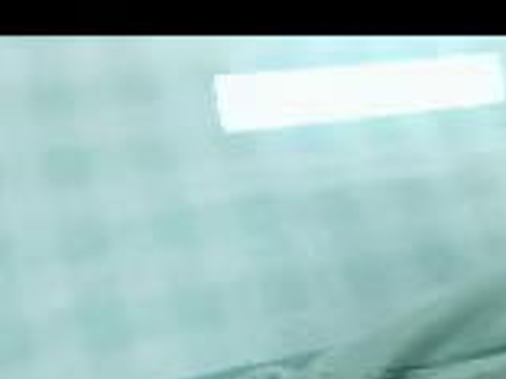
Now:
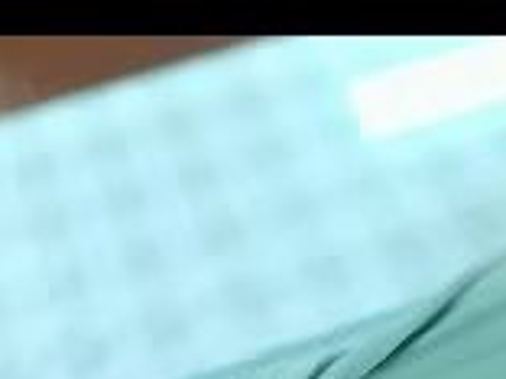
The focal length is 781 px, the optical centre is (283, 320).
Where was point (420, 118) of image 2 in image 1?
[297, 144]
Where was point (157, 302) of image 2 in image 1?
out of view
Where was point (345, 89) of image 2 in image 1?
[220, 94]
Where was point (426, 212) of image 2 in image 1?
[292, 252]
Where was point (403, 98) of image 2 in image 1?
[282, 119]
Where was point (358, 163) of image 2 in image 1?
[225, 182]
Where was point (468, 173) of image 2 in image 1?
[341, 216]
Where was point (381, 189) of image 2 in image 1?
[246, 217]
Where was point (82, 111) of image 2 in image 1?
out of view
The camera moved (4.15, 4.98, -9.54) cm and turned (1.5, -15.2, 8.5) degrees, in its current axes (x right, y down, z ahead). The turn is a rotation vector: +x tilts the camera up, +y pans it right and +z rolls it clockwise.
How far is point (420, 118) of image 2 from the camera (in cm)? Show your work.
Match in image 1: (297, 144)
Lens distortion: small
Without the rotation = (297, 144) rotated by (-1.5, 15.2, -8.5) degrees = (483, 144)
Parallax in x = 483 - 420 = 63 px
Pixels from centre = 483 - 283 = 200 px
Depth = (focal length * move right - pixels from centre * move ahead) / parallax = (781 * 4.15 - 200 * (-9.54)) / 63 = (3241.15 - (-1908)) / 63 = 5149.15 / 63 = 81.7 cm
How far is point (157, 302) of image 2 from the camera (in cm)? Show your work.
Match in image 1: out of view, so can't triangulate
Depth by eye ~ 73.6 cm
